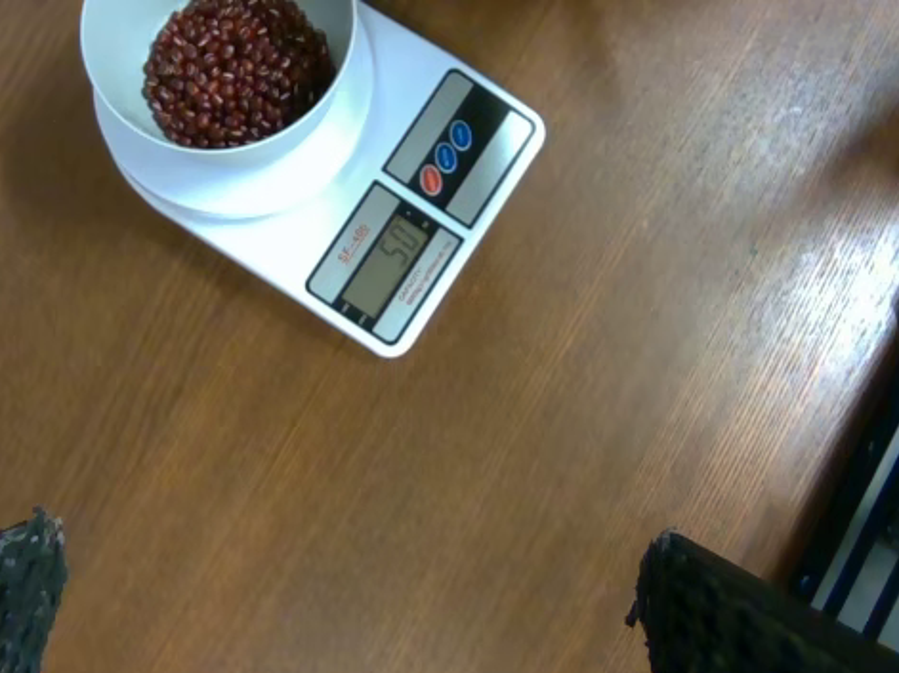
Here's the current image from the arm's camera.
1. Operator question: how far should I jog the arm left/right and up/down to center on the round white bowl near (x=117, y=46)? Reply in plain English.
I'd say 11 centimetres to the left and 7 centimetres up.
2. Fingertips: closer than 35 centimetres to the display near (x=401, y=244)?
Yes.
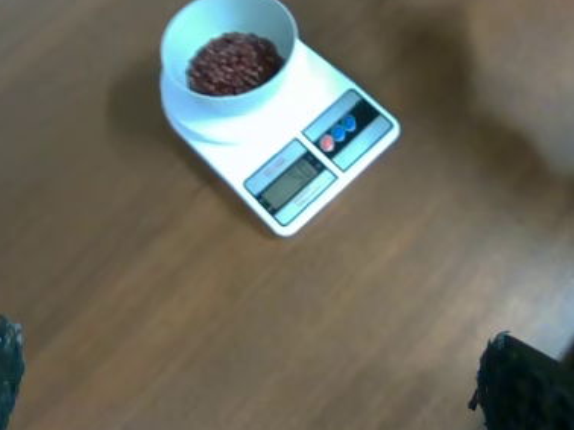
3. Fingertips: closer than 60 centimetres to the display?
Yes.
